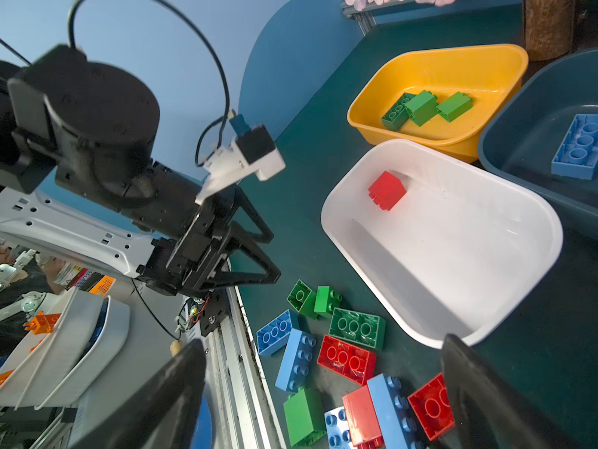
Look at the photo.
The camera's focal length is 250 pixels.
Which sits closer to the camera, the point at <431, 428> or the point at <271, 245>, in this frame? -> point at <431, 428>
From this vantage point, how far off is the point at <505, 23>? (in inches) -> 15.3
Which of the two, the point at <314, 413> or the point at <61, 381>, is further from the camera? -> point at <61, 381>
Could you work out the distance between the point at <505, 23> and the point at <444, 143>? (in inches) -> 12.2
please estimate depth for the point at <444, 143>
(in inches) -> 11.5
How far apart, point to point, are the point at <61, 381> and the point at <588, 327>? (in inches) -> 36.6
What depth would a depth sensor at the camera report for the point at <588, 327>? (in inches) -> 7.6
